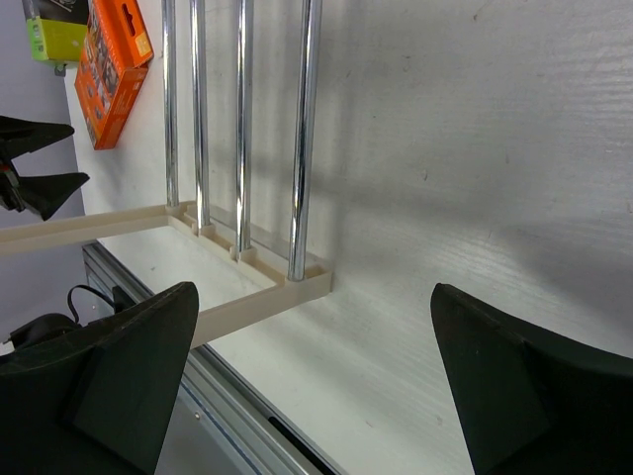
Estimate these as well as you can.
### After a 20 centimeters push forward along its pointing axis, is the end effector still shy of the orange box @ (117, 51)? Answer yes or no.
yes

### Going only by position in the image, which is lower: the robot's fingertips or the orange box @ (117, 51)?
the robot's fingertips

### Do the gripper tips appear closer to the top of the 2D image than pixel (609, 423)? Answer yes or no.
yes

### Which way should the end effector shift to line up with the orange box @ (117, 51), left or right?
left

